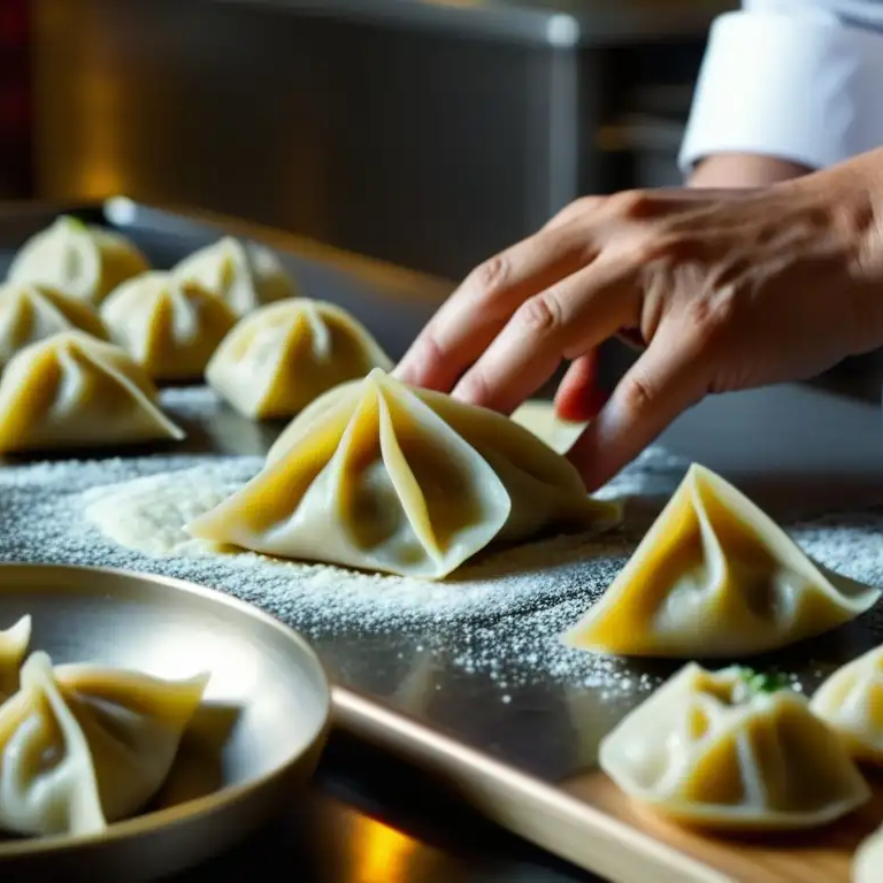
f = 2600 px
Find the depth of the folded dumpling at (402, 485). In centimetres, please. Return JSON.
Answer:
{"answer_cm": 79.6}
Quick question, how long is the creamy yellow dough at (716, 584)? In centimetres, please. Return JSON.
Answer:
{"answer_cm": 8.6}
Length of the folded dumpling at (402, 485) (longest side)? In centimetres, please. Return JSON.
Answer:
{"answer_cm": 13.3}
